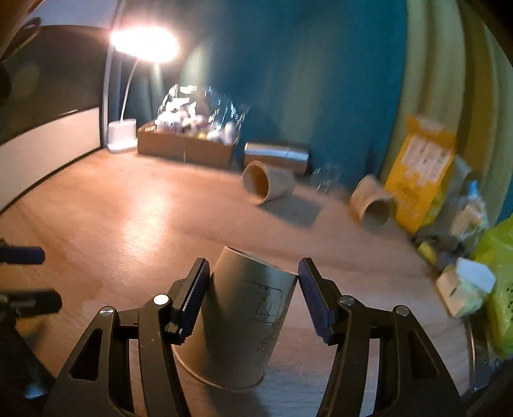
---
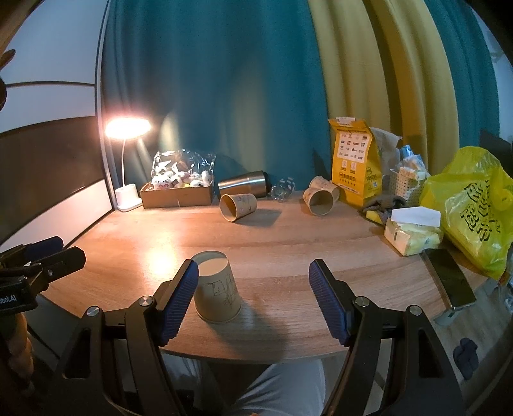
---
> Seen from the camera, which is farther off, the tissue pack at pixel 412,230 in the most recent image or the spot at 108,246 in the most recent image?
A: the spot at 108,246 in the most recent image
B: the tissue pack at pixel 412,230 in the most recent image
A
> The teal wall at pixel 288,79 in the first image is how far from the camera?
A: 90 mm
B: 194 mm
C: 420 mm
C
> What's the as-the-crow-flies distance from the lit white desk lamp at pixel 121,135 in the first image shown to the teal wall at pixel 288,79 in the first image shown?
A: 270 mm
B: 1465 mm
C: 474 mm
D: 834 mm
C
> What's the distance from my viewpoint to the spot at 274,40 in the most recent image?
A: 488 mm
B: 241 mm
A
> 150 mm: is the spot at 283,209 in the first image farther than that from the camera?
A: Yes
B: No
A
